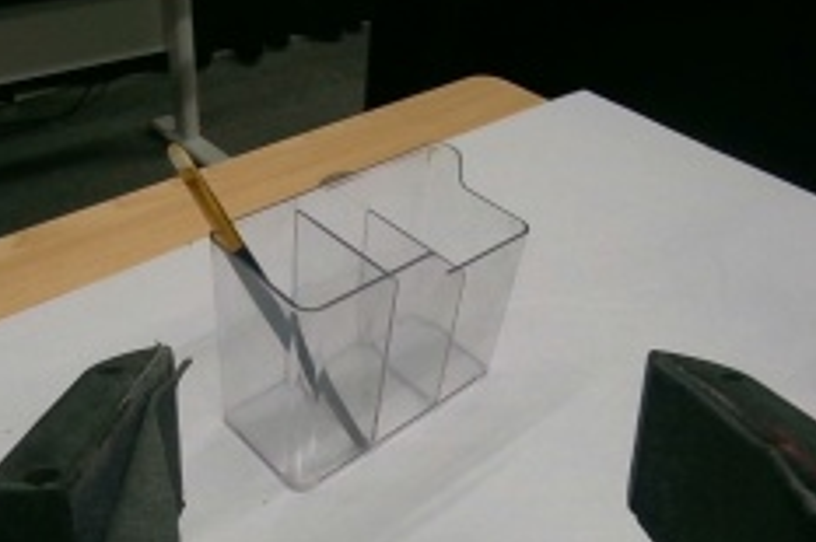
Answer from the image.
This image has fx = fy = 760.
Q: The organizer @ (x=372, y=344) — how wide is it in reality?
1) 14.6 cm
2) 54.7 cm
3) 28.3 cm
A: 1
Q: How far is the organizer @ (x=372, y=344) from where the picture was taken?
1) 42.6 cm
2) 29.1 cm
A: 2
